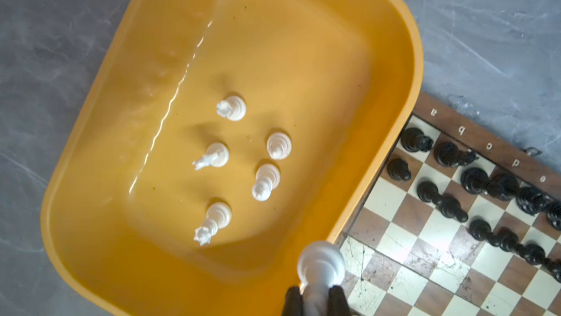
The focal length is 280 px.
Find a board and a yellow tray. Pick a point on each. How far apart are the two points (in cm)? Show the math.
Board: pixel (453, 297), depth: about 23.0 cm
Yellow tray: pixel (258, 16), depth: about 21.2 cm
Offset in the image plane: about 26.4 cm
Depth offset = 23.0 - 21.2 = 1.8 cm
Total distance = sqrt(offset in the image plane^2 + depth offset^2) = sqrt(26.4^2 + 1.8^2) = 26.5 cm
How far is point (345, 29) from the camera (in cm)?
20.9
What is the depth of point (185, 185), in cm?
22.9
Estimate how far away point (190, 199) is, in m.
0.230
